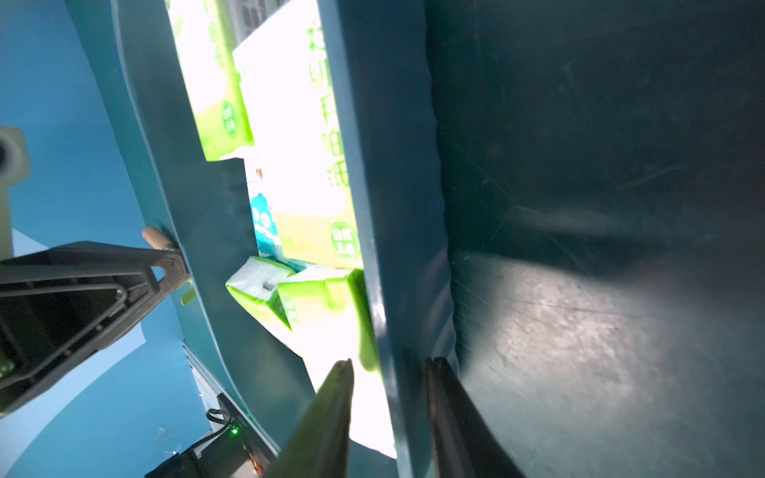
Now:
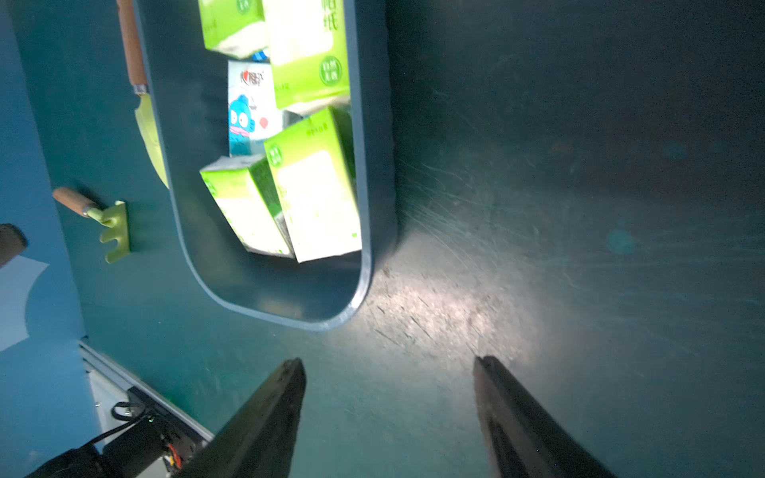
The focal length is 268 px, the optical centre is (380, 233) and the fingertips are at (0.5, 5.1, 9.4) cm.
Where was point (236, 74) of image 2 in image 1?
[252, 170]
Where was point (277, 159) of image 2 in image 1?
[293, 315]
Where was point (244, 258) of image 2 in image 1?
[290, 358]
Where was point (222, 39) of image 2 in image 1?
[220, 155]
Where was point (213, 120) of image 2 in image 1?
[241, 210]
